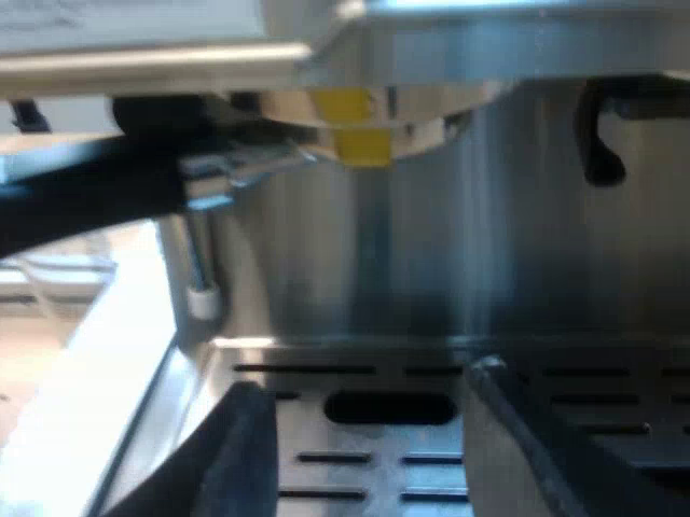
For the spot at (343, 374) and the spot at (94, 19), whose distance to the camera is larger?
The spot at (343, 374).
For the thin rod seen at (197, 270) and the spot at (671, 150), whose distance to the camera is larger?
The thin rod seen at (197, 270).
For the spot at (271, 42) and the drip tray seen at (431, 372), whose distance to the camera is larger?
The drip tray seen at (431, 372).
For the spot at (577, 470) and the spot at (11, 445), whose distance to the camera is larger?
The spot at (11, 445).
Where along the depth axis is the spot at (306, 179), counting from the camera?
27 cm.
